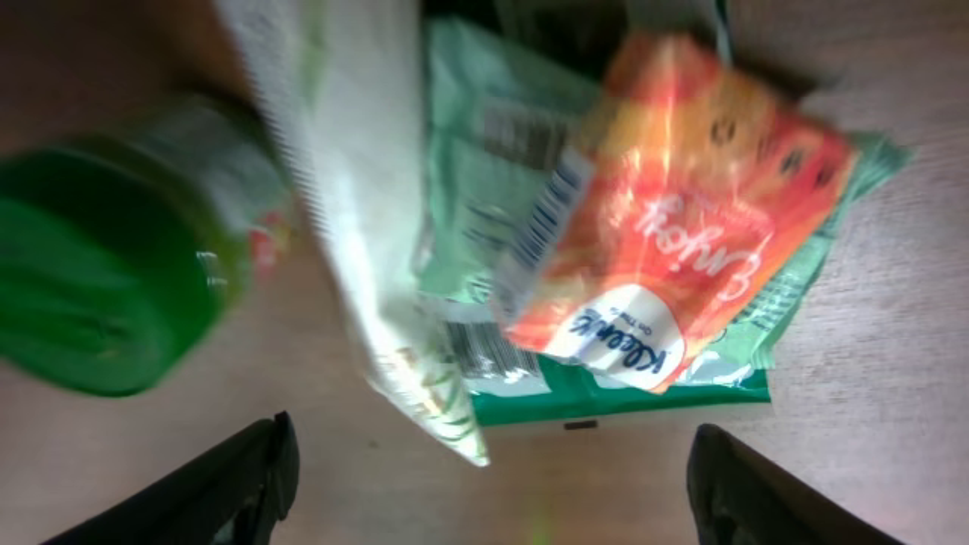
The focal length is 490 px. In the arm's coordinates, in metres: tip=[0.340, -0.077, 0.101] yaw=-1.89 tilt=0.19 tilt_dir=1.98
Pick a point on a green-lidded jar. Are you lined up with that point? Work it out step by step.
Green-lidded jar: pixel (146, 206)
Going straight down, the gripper lands at: (501, 327)
Offset right in the picture ~ -0.091 m
Offset up in the picture ~ 0.028 m
Picture right, in the arm's axes = (cos(yaw), sin(yaw)) = (cos(-1.89), sin(-1.89)) = (-0.314, -0.949)
Picture up, in the arm's axes = (-sin(yaw), cos(yaw)) = (0.949, -0.314)
Move = offset right * picture right + offset up * picture up = -0.091 * (-0.314, -0.949) + 0.028 * (0.949, -0.314) = (0.055, 0.078) m
New position = tip + move = (0.340, -0.077) + (0.055, 0.078) = (0.395, 0.001) m
Length of the move = sqrt(0.055**2 + 0.078**2) = 0.095 m
Lined up (within 0.02 m)? 0.095 >= 0.02, so no
